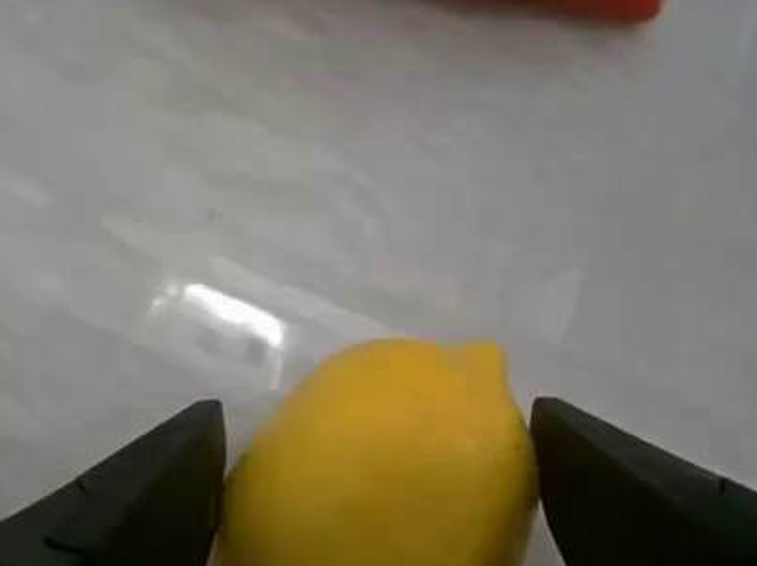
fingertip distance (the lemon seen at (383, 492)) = 1.8 centimetres
